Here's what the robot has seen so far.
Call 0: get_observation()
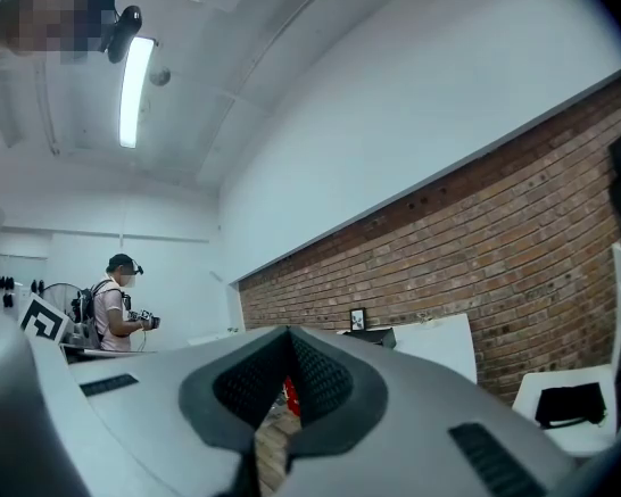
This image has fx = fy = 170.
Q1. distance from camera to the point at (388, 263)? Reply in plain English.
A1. Relative to the camera, the point at (388, 263) sits at a depth of 0.985 m.

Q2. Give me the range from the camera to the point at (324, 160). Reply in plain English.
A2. In camera coordinates, the point at (324, 160) has a depth of 1.144 m.

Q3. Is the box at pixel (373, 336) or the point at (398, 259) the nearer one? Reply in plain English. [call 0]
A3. When the box at pixel (373, 336) and the point at (398, 259) are compared by distance to the camera, the closer is the box at pixel (373, 336).

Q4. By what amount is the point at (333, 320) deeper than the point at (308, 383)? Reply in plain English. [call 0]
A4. Along the optical axis, the point at (333, 320) is offset behind the point at (308, 383) by 1.140 m.

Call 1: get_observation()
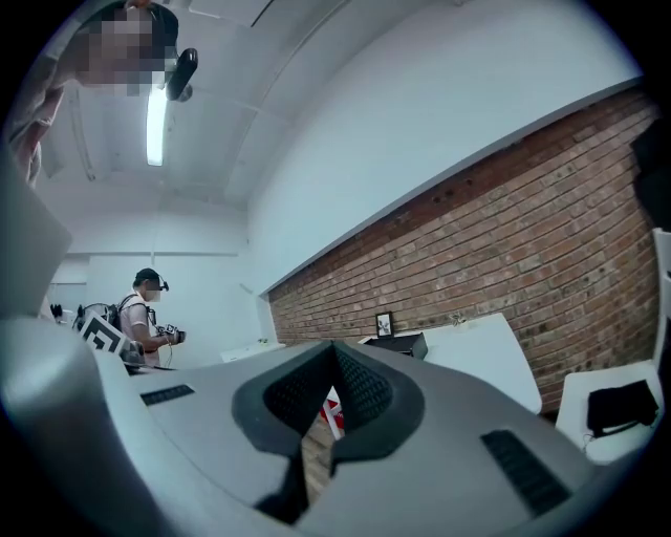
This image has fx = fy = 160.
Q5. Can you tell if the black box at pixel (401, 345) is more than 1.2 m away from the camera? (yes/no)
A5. No

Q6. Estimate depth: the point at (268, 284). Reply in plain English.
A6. By my estimate, the point at (268, 284) is 1.837 m from the camera.

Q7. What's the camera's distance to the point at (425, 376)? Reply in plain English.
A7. The point at (425, 376) has a depth from the camera of 0.061 m.

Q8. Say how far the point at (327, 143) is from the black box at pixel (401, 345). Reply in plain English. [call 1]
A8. Between the point at (327, 143) and the black box at pixel (401, 345), the distance is 1.413 m.

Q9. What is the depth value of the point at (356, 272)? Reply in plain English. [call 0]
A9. The range from the camera to the point at (356, 272) is 1.127 m.

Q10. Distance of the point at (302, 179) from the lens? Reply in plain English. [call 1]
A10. The camera sees the point at (302, 179) at a depth of 1.314 m.

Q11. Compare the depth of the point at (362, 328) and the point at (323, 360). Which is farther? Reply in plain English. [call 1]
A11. Checking the point at (362, 328) against the point at (323, 360), the farther from the camera turns out to be the point at (362, 328).

